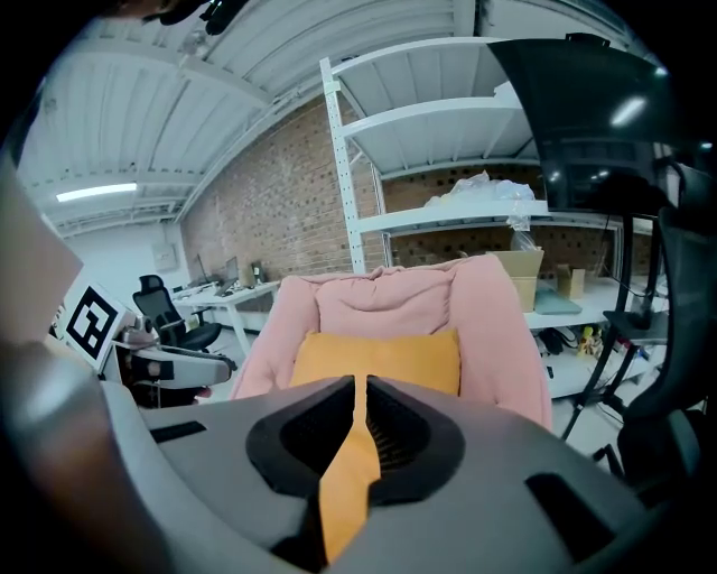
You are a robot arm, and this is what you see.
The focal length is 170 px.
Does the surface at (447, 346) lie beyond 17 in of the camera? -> no
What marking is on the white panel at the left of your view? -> A black-and-white square fiducial marker
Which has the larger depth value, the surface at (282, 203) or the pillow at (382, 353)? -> the surface at (282, 203)
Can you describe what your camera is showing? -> My gripper is in front of a pink padded seat with a yellow-orange cushion, in a workshop-like room with metal shelves, desks and office chairs.
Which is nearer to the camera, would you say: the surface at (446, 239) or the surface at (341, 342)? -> the surface at (341, 342)
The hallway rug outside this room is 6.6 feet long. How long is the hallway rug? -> The hallway rug is 6.6 feet long.
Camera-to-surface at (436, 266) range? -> roughly 16.3 in
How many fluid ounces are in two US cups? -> 16 fluid ounces
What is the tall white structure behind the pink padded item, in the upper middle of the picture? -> It is a metal shelving unit.
